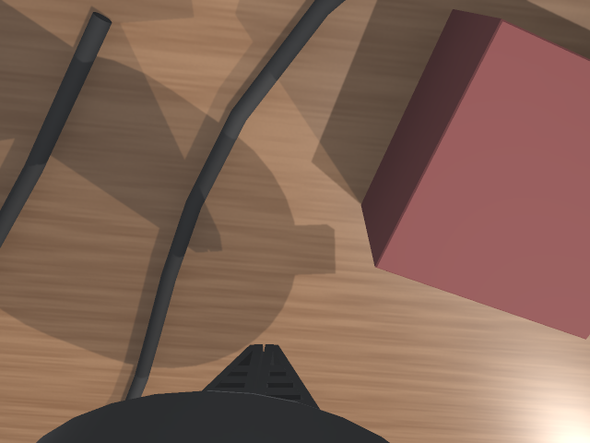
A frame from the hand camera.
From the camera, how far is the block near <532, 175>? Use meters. I'd say 0.100 meters.
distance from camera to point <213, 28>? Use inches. 4.8 inches, roughly.
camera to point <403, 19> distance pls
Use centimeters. Around 12.0 centimeters.
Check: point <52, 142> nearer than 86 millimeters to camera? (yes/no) No
